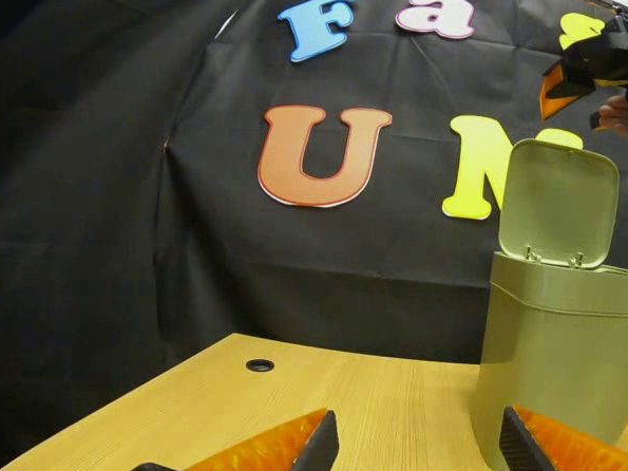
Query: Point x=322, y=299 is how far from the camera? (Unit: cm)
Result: It's about 71.6 cm away.
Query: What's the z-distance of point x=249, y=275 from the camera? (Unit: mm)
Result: 749 mm.
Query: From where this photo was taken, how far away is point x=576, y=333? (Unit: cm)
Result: It's about 20.7 cm away.
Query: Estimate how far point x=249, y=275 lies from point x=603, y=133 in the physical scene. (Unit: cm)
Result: Around 100.7 cm.
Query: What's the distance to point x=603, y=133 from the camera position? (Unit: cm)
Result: Close to 63.6 cm.
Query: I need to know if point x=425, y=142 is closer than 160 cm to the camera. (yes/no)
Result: yes
